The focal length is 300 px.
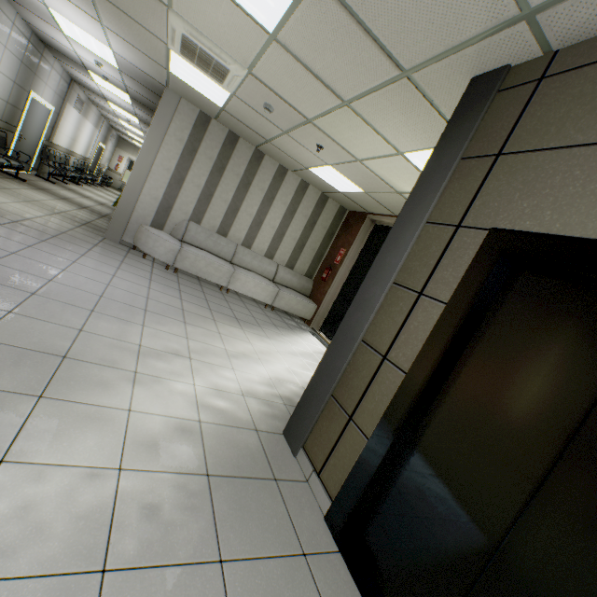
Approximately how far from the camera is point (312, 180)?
7246mm

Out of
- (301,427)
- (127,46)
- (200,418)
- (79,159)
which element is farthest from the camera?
(79,159)

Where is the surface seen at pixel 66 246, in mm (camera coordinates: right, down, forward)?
(-3583, -800, 4613)

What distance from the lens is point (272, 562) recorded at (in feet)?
5.06

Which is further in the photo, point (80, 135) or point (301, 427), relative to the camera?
point (80, 135)

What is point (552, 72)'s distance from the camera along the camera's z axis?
70.9 inches

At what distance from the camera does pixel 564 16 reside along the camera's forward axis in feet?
5.40

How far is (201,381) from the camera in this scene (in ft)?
9.35

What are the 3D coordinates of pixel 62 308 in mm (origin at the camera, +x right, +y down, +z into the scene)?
(-2274, 94, 2871)

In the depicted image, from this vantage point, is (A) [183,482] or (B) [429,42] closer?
(A) [183,482]

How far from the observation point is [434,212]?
2176 mm

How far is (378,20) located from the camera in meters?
2.23

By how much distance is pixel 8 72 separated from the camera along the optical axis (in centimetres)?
657

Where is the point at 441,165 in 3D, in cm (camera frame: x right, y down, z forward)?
(107, -100, 224)

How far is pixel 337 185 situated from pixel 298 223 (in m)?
1.65

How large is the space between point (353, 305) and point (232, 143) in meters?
5.85

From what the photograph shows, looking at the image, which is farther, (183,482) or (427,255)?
(427,255)

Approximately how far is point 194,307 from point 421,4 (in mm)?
4324

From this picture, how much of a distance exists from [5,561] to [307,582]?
1.30 m

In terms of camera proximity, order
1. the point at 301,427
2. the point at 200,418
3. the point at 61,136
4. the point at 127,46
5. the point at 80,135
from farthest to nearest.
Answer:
the point at 80,135, the point at 61,136, the point at 127,46, the point at 301,427, the point at 200,418

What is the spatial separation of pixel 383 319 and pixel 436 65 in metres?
2.06

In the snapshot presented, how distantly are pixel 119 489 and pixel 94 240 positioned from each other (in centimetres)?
561

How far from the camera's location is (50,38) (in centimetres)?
660
